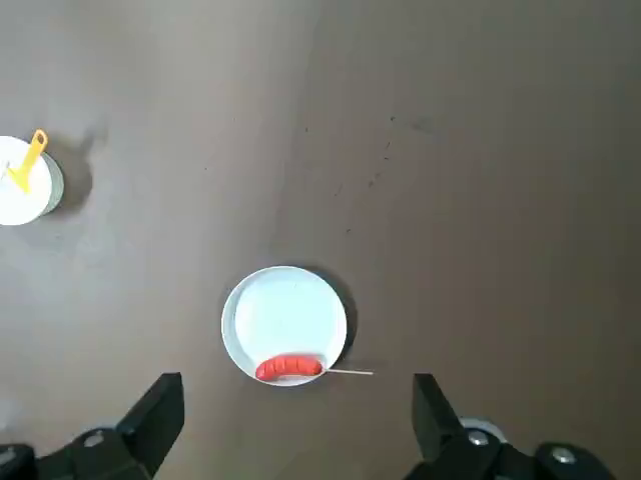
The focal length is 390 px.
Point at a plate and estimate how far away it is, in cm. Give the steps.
Pixel: (283, 310)
Endpoints: (222, 329), (345, 312)
Apparent size = √((345 − 222)² + (329 − 312)²) = 124 px
Physical size ≈ 18.3 cm
Distance from the camera = focal length × physical size / apparent size = 390 × 18.3 / 124 = 57.6 cm
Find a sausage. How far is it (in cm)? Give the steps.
Pixel: (278, 365)
Endpoints: (257, 370), (319, 362)
Apparent size = √((319 − 257)² + (370 − 362)²) = 63 px
Physical size ≈ 9.3 cm
Distance from the camera = focal length × physical size / apparent size = 390 × 9.3 / 63 = 57.6 cm
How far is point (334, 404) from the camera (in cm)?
60.1
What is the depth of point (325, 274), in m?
0.576
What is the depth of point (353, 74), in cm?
54.1
